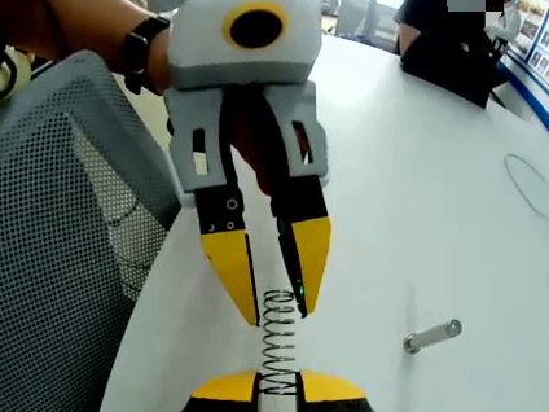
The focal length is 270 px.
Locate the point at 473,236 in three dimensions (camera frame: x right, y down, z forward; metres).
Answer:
(0.223, 0.026, 0.247)

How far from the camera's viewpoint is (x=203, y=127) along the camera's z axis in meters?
0.132

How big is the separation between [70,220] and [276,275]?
0.166m

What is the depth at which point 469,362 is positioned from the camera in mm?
164

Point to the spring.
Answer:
[277, 341]

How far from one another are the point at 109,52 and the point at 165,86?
3.59 inches

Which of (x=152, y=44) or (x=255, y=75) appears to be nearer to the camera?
(x=255, y=75)

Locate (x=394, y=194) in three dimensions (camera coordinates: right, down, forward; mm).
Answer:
(126, -14, 269)

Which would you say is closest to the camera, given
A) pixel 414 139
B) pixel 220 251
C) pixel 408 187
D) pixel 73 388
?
pixel 220 251

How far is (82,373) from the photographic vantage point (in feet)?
0.512

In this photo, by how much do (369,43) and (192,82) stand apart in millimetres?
1158

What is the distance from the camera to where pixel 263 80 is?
0.141 meters

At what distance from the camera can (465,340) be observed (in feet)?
0.581

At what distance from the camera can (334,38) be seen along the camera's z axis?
22.90 inches

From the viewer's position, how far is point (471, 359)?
0.542 ft

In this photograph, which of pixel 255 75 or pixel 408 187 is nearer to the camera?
pixel 255 75

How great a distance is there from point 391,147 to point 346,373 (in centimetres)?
26.9

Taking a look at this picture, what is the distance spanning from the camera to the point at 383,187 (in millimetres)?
275
